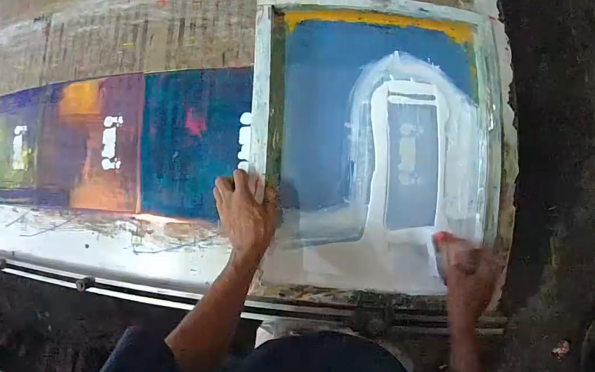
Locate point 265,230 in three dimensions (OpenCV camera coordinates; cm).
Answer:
(-5.0, 7.0, 55.9)

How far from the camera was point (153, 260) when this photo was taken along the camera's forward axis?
63.4 centimetres

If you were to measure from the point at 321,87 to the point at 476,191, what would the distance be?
1.137 feet

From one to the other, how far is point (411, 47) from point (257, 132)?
34.4cm

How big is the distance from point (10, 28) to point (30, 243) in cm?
60.5

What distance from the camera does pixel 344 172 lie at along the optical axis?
62.7cm

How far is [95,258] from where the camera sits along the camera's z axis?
0.633 metres

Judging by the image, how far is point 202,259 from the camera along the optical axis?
2.067ft

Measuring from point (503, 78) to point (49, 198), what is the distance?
1018 mm

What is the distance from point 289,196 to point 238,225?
0.120m

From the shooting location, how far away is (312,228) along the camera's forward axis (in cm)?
63.2

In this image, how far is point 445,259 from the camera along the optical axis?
0.536 meters

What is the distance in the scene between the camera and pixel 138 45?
645 mm

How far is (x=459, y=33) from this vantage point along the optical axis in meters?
0.610

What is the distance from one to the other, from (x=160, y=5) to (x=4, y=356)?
66.95 inches

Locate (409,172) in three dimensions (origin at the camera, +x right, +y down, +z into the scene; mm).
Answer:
(204, -27, 617)

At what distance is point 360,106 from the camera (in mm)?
623

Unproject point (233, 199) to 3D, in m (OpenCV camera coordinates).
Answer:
(-0.104, 0.022, 0.563)
